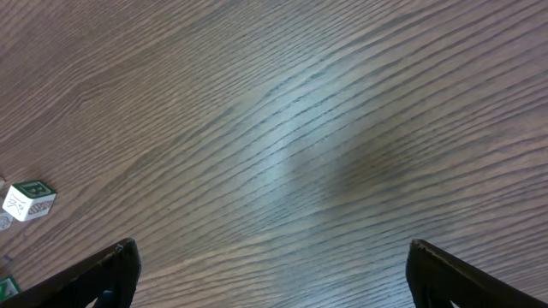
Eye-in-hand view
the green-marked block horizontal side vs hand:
Left.
